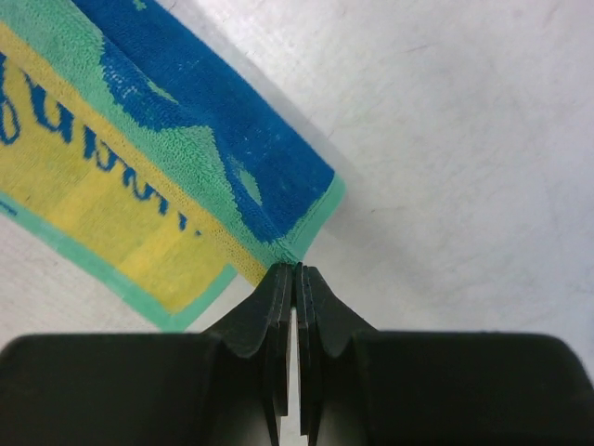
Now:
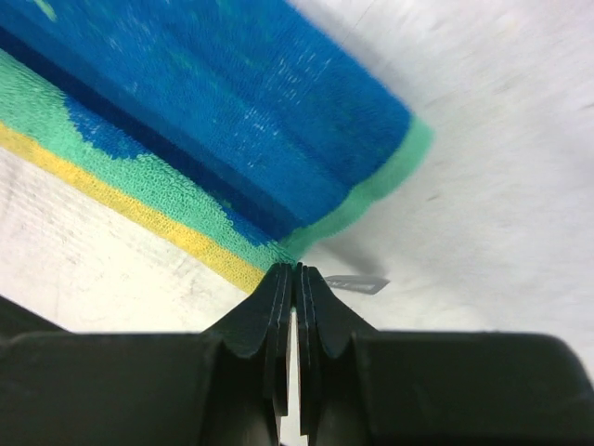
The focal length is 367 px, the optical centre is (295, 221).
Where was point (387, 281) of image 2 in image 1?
hidden
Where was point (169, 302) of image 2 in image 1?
hidden
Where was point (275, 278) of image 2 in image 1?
on the gripper
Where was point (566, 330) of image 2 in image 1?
hidden
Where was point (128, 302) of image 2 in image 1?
hidden
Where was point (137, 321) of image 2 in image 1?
hidden
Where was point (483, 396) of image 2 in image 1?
on the gripper
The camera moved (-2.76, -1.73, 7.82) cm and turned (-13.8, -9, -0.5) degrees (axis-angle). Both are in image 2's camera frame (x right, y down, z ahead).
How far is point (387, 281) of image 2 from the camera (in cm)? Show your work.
In image 1: hidden, so can't triangulate
Depth by eye ~ 19.7 cm
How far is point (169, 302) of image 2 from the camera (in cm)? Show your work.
In image 1: hidden, so can't triangulate
Depth by eye ~ 21.9 cm
